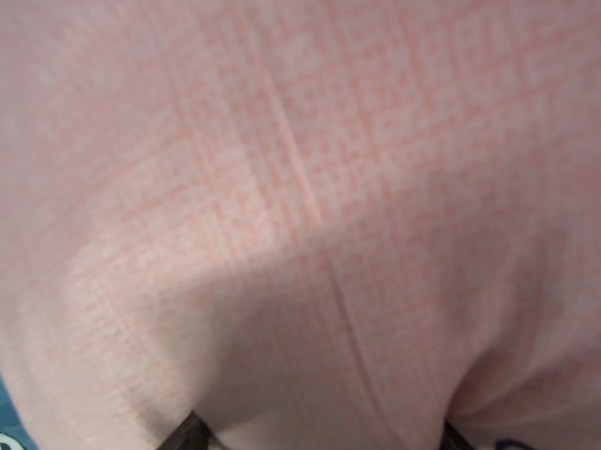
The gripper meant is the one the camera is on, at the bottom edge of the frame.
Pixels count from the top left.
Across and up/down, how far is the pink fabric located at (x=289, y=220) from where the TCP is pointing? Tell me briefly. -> That's 0.2 in left and 2.7 in up.
